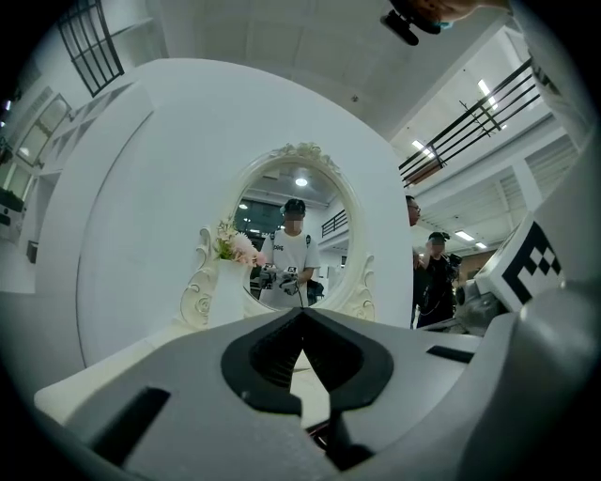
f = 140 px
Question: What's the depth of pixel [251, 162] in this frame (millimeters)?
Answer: 467 mm

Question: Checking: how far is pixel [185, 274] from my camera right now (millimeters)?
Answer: 347 mm

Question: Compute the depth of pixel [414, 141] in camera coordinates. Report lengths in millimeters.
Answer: 3189 mm

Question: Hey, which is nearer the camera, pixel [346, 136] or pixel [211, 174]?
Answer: pixel [211, 174]

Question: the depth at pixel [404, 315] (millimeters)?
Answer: 537 mm

